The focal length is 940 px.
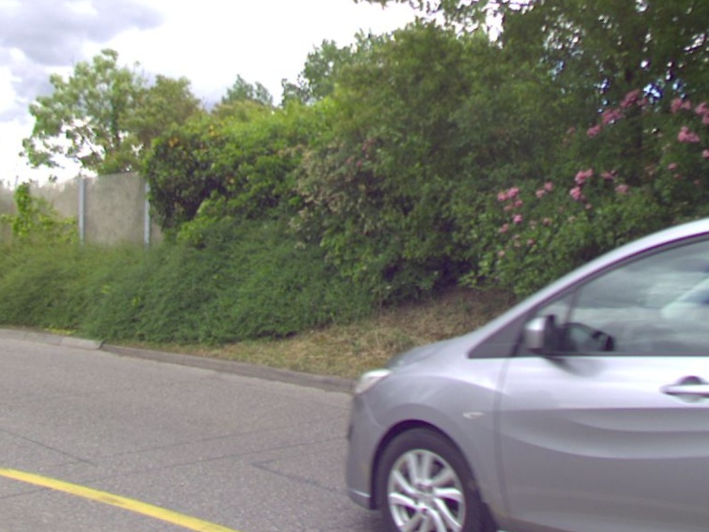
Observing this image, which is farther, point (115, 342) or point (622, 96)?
point (115, 342)

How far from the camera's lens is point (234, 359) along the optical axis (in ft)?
36.7

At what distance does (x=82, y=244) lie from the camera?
16.7 m

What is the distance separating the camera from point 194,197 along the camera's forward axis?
1332 centimetres

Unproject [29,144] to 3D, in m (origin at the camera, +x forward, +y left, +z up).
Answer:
(18.66, 6.60, 2.39)

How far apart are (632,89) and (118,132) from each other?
8.93 metres

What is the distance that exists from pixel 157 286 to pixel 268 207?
182 centimetres

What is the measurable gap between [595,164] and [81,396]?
5789mm

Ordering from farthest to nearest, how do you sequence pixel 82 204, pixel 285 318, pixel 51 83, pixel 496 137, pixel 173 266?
pixel 51 83
pixel 82 204
pixel 173 266
pixel 285 318
pixel 496 137

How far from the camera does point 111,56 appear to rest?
17119 mm

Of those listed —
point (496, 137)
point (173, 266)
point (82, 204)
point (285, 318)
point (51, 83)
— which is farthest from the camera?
point (51, 83)

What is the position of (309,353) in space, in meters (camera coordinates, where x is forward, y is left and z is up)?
(11.02, 0.53, -1.00)

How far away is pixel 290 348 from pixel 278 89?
1357 inches

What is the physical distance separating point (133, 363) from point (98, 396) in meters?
2.33

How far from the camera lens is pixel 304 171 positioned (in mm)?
12578

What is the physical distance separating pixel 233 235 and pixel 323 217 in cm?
132

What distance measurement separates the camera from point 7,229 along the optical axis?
728 inches

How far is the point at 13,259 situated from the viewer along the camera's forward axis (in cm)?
1670

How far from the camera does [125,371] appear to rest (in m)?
11.7

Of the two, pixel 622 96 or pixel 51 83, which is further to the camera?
pixel 51 83

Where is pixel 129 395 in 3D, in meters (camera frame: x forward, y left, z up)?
(9.71, 2.35, -1.31)

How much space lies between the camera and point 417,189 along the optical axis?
10.9 metres

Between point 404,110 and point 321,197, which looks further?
point 321,197
